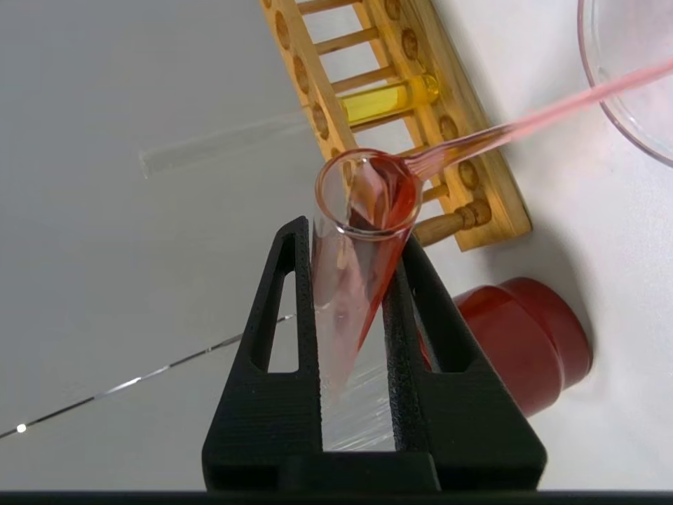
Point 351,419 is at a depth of 44.3 cm.
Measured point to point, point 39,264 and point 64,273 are 2.3 cm apart.
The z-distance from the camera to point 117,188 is 41.4 cm.
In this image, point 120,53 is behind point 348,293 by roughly 31.7 cm.
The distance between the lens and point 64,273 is 39.4 cm.
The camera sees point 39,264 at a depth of 39.1 cm.
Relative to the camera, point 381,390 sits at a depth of 45.3 cm.
